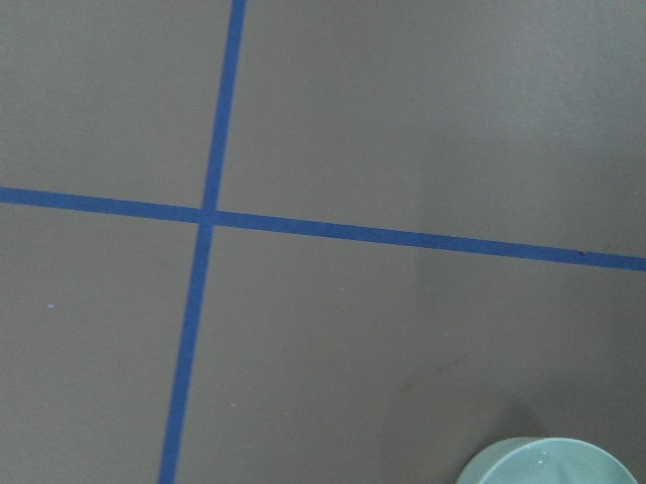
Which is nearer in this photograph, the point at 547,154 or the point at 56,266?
the point at 56,266

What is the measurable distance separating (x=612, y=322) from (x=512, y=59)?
0.680ft

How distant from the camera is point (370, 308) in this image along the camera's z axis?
12.45 inches

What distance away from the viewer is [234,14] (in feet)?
1.10

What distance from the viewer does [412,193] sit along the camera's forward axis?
33.1 cm

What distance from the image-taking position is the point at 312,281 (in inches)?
12.36

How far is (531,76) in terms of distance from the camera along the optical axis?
35.5 centimetres

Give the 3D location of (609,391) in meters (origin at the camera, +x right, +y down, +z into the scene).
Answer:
(0.201, 0.104, 0.327)

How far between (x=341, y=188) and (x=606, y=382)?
23.1cm

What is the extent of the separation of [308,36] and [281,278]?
0.18 meters

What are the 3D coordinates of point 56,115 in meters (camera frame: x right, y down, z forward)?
(-0.177, -0.085, 0.309)

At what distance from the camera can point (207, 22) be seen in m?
0.33

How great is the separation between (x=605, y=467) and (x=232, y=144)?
1.038 ft

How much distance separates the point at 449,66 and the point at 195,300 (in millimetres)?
249

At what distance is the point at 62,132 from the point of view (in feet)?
1.01

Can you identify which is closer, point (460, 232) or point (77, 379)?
point (77, 379)

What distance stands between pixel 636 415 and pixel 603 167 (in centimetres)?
18.0

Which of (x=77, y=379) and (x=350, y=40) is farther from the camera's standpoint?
(x=350, y=40)

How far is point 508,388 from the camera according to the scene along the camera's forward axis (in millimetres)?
319

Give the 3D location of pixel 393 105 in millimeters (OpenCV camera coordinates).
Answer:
(51, -100, 339)

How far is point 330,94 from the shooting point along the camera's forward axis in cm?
33.4
